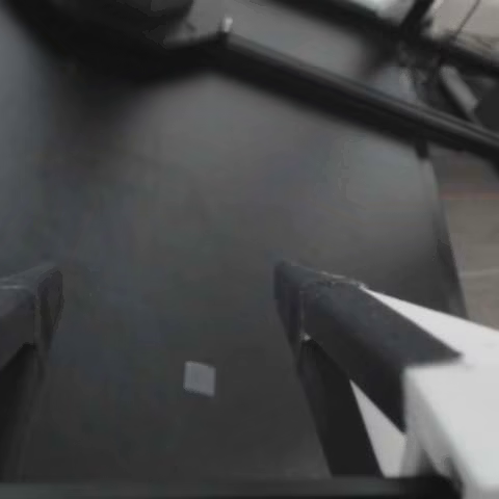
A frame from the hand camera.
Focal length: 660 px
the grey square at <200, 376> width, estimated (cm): 2.0
